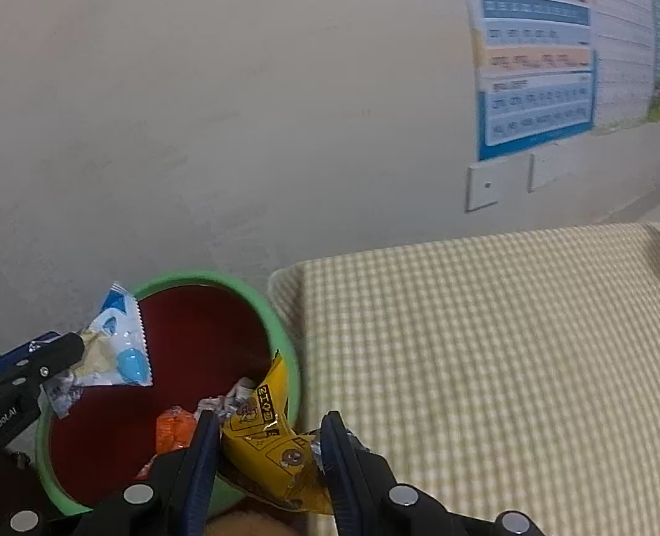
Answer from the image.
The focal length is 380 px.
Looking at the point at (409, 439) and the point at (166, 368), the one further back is the point at (166, 368).
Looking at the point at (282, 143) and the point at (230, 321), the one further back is the point at (282, 143).
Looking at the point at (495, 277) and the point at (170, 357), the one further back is the point at (170, 357).
